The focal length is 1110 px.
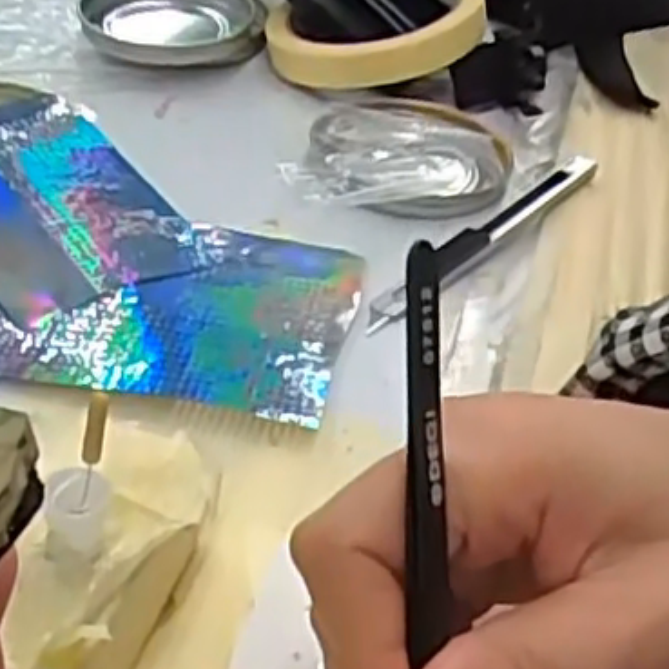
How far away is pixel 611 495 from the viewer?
8.41 inches

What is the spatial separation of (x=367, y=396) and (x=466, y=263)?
0.270 ft

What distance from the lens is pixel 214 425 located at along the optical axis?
1.029ft

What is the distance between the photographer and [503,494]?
8.19 inches

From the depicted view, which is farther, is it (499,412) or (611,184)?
(611,184)

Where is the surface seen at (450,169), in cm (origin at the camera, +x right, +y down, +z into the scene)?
(4.5, -6.5, 44.9)

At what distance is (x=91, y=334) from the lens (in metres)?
0.34

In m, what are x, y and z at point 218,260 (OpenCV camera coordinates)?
(-0.039, -0.025, 0.377)

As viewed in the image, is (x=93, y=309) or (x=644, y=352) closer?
(x=644, y=352)

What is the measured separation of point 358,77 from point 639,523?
30.8 centimetres

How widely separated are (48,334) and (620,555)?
193 millimetres

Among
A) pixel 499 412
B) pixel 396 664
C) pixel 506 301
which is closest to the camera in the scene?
pixel 396 664

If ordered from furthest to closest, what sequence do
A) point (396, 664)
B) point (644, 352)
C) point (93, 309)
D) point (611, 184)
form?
1. point (611, 184)
2. point (93, 309)
3. point (644, 352)
4. point (396, 664)

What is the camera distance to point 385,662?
0.652 ft

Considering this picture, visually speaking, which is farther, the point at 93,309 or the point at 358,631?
the point at 93,309

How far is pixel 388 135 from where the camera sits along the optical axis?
45.9cm

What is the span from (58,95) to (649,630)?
1.093 ft

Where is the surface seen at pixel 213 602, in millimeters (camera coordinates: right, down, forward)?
(-30, 66, 268)

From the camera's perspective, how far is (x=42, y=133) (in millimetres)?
419

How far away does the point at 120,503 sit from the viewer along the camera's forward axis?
24.5cm

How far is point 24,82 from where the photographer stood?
46.7 centimetres

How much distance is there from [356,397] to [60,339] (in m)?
0.09

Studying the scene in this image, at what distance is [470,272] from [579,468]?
0.19 m
